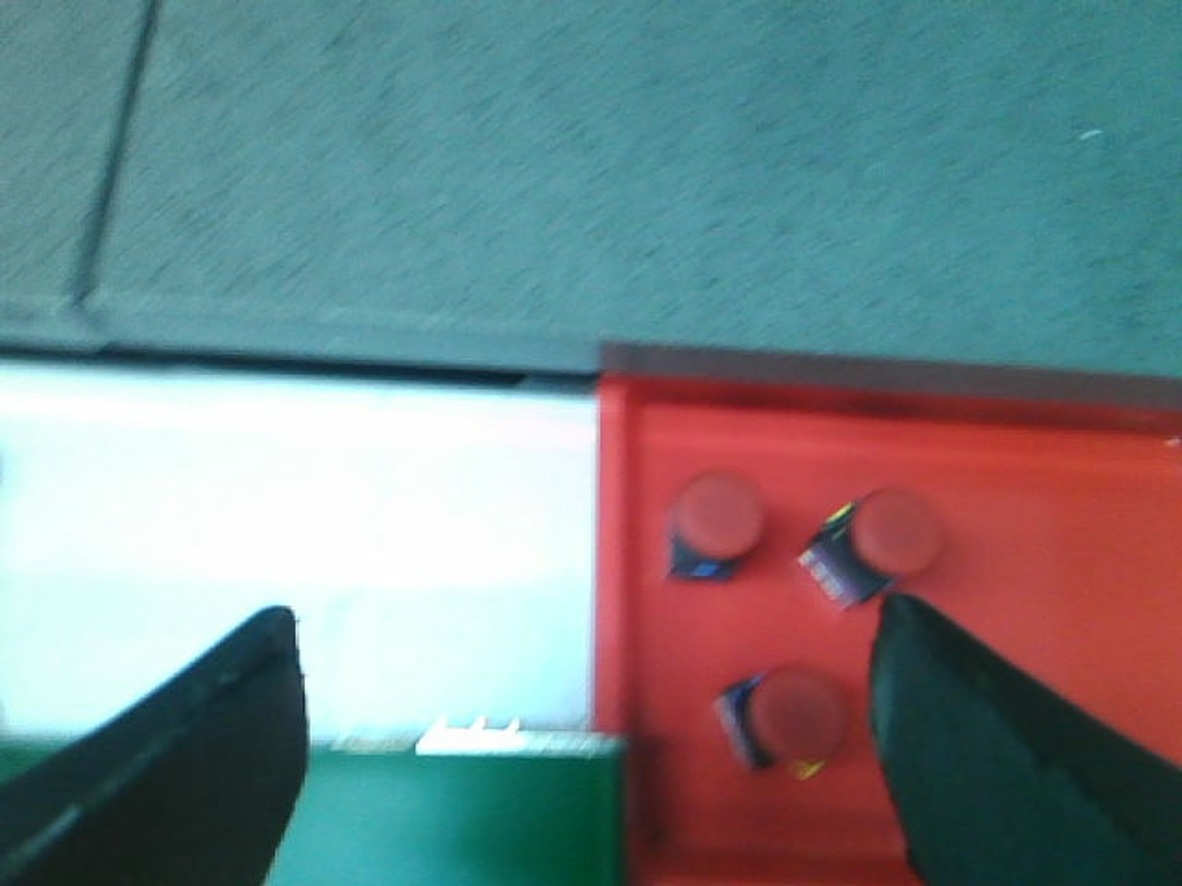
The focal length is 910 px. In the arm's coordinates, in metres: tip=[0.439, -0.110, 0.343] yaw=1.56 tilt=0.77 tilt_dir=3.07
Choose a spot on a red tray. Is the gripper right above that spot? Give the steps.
Red tray: pixel (1081, 600)
Going straight down, the gripper lands at: (572, 771)
Offset right in the picture ≈ 0.250 m
Offset up in the picture ≈ 0.077 m
Picture right, in the arm's axes = (cos(yaw), sin(yaw)) = (cos(1.56), sin(1.56)) = (0.011, 1.000)
Picture up, in the arm's axes = (-sin(yaw), cos(yaw)) = (-1.000, 0.011)
Move = offset right × picture right + offset up × picture up = 0.250 × (0.011, 1.000) + 0.077 × (-1.000, 0.011) = (-0.074, 0.251) m
Goal = tip + move = (0.439, -0.110) + (-0.074, 0.251) = (0.365, 0.141) m
Length of the move = √((-0.074)² + 0.251²) = 0.262 m
Lined up (within 0.02 m)? 0.262 ≥ 0.02, so no
